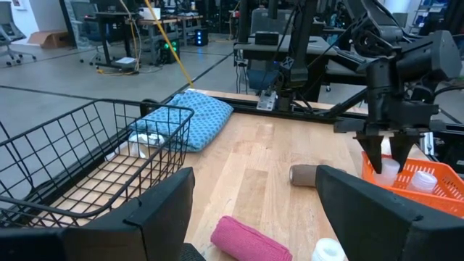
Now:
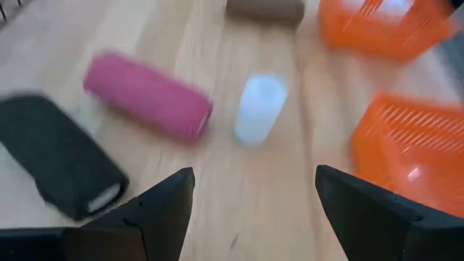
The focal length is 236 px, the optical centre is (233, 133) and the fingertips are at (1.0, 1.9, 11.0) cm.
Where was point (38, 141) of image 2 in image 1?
out of view
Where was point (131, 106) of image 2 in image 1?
[239, 256]
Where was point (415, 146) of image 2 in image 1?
out of view
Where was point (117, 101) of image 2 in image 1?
[231, 252]
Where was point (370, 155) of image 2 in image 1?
out of view
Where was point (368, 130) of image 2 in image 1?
out of view
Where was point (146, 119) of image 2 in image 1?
out of view
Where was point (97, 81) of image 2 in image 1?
[219, 239]
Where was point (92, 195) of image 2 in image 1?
out of view
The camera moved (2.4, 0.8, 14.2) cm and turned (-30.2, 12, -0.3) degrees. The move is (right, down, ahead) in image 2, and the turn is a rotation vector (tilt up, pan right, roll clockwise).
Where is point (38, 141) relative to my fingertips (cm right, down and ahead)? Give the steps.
Same point in image 1: out of view, so can't triangulate
Depth ≈ 15.7 cm
Right of the camera ≈ -13.2 cm
Down from the camera ≈ 0.6 cm
Offset = (right, down, depth) - fingertips = (-13.2, 0.6, 15.7) - (1.0, 1.9, 11.0) = (-14.2, -1.3, 4.7) cm
Between the fingers? no
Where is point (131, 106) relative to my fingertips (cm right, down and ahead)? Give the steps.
Same point in image 1: (239, 256)
Lens distortion: small
With the camera's turn undone = (239, 256) rotated by (30.2, -12, 0.3) degrees = (190, 122)
Parallax in x = 190 - 131 = 59 px
Pixels from centre = 190 - 233 = -43 px
Depth = (focal length × move right - pixels from centre × move ahead) / parallax = (236 × 2.4 - (-43) × 14.2) / 59 = (566.4 - (-610.6)) / 59 = 1177 / 59 = 19.9 cm
Right of the camera = (x - centre x) × depth / focal length = (131 - 233) × 19.9 / 236 = -8.6 cm
Down from the camera = (y - centre y) × depth / focal length = (106 - 133) × 19.9 / 236 = -2.3 cm
Offset = (right, down, depth) - fingertips = (-8.6, -2.3, 19.9) - (1.0, 1.9, 11.0) = (-9.6, -4.2, 8.9) cm
Between the fingers? no
